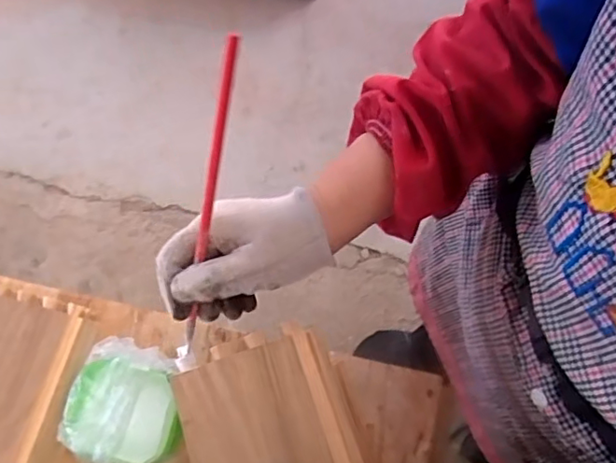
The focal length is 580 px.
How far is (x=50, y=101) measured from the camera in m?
1.515

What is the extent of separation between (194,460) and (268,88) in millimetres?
1263

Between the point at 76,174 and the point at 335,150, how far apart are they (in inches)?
26.39

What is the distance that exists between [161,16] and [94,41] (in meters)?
0.199

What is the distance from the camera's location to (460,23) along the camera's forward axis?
41.5 centimetres

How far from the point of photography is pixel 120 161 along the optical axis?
147.0 centimetres

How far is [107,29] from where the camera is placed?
159.3cm

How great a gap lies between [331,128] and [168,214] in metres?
0.485

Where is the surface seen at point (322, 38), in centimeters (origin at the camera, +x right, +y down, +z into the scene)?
(4.0, -53.6, 160.0)

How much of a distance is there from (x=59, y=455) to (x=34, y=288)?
169 millimetres

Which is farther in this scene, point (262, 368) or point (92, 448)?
point (92, 448)

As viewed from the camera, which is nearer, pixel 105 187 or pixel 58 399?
pixel 58 399

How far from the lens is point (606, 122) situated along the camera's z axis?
266mm

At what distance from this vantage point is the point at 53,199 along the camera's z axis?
4.759 feet

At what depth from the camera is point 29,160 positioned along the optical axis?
4.844 feet

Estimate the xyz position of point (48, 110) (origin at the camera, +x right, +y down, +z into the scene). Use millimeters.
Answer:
(-682, -317, 1509)

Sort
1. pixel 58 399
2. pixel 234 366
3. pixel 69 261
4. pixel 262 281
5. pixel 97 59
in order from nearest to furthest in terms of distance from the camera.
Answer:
pixel 262 281, pixel 234 366, pixel 58 399, pixel 69 261, pixel 97 59

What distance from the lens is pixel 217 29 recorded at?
5.325ft

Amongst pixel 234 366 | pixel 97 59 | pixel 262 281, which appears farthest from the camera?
pixel 97 59

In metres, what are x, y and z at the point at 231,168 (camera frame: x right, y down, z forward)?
(-0.199, -0.163, 1.488)

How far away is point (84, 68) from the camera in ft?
5.064

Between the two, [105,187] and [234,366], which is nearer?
[234,366]

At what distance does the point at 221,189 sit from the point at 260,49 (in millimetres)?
403
